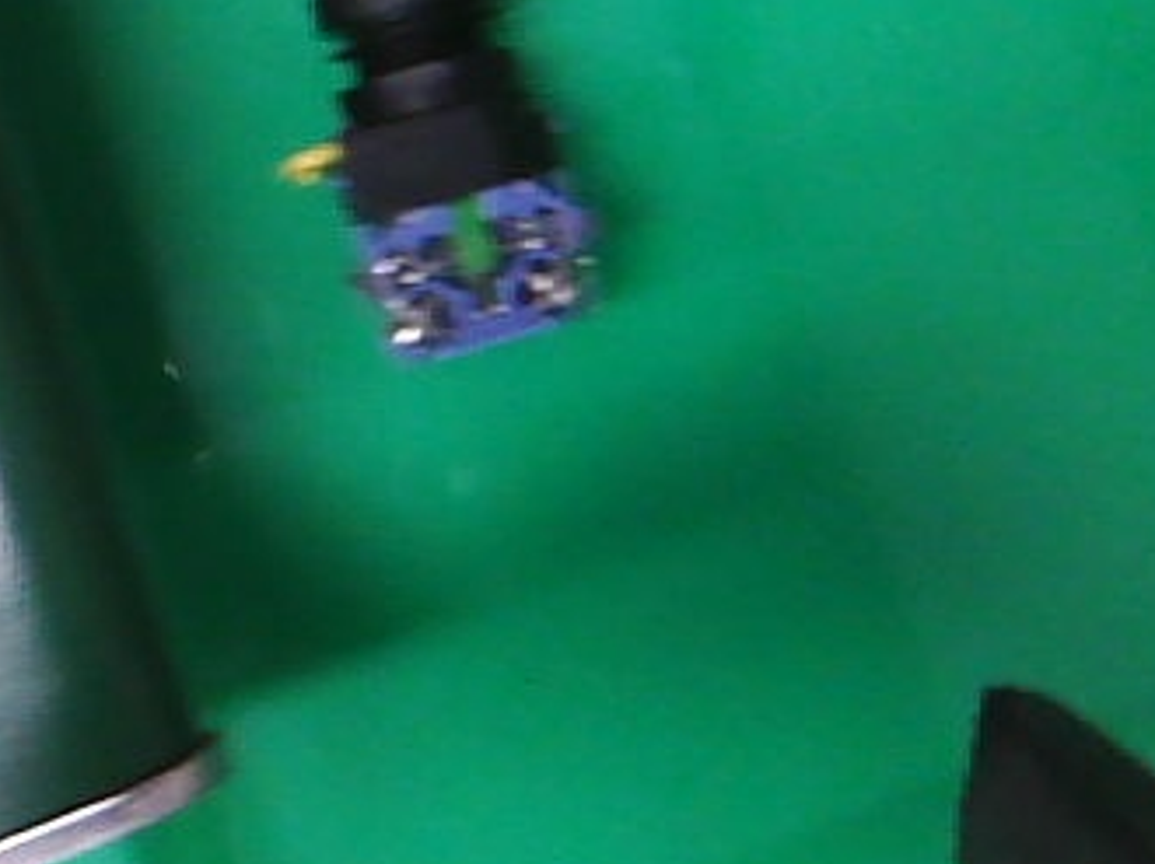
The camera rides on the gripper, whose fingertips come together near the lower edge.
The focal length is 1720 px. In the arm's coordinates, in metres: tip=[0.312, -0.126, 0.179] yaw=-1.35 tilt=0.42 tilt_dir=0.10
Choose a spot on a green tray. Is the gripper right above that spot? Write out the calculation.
Green tray: at (1048, 36)
Where the gripper would land: (441, 628)
Offset right in the image: about 0.103 m
Offset up in the image: about 0.095 m
Image right, in the arm's axes = (cos(yaw), sin(yaw)) = (cos(-1.35), sin(-1.35)) = (0.219, -0.976)
Image up, in the arm's axes = (-sin(yaw), cos(yaw)) = (0.976, 0.219)
Move = offset right * image right + offset up * image up = 0.103 * (0.219, -0.976) + 0.095 * (0.976, 0.219) = (0.115, -0.080) m
New position = tip + move = (0.312, -0.126) + (0.115, -0.080) = (0.427, -0.206) m
Distance to move = sqrt(0.115^2 + (-0.080)^2) = 0.140 m
Lined up (within 0.02 m)? 0.140 >= 0.02, so no
